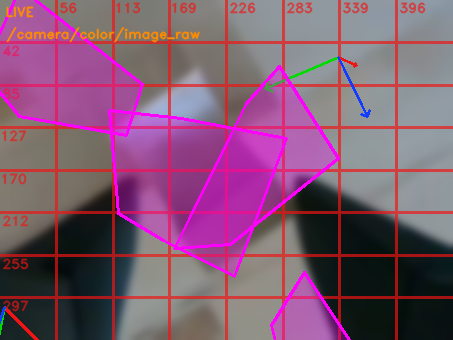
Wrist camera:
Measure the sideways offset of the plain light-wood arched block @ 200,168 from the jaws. left 6 mm
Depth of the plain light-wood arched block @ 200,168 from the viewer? approximately 106 mm
